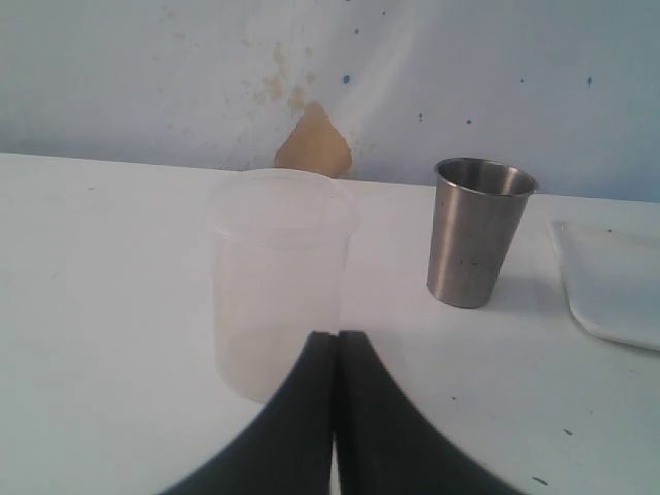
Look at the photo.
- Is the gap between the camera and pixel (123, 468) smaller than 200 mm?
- no
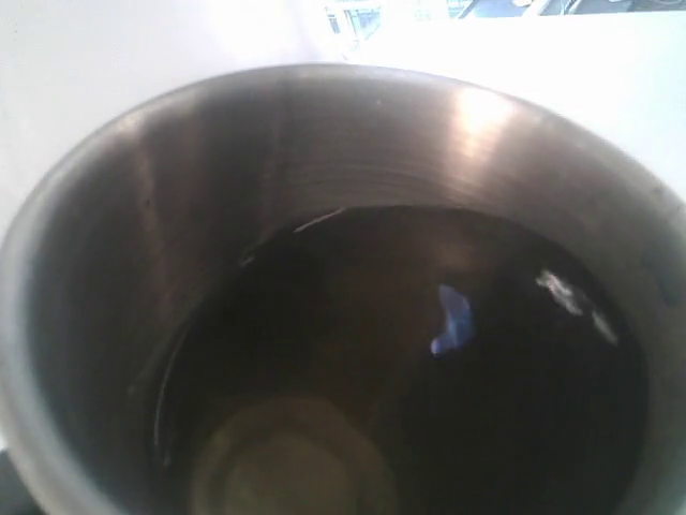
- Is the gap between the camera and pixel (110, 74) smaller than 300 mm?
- no
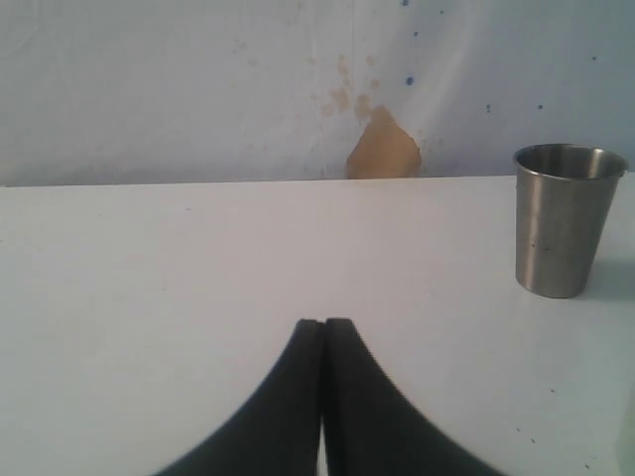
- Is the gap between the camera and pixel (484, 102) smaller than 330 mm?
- no
